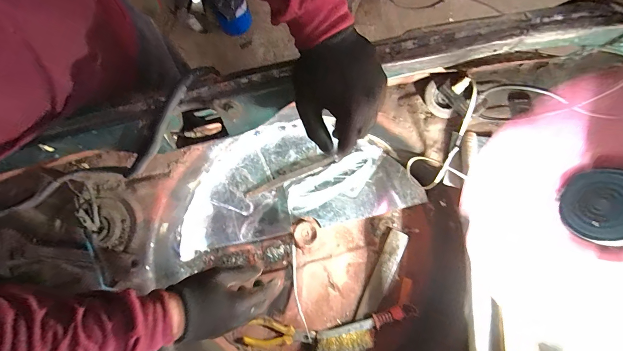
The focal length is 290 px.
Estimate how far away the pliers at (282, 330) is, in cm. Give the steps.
Edges: (248, 324), (315, 333)
Real size across the view ≈ 14.5 cm
Apparent size = √((315 − 248)² + (333 − 324)²) = 68 px
Depth = focal length × real size ÷ apparent size = 290 × 14.5 ÷ 68 = 61.8 cm
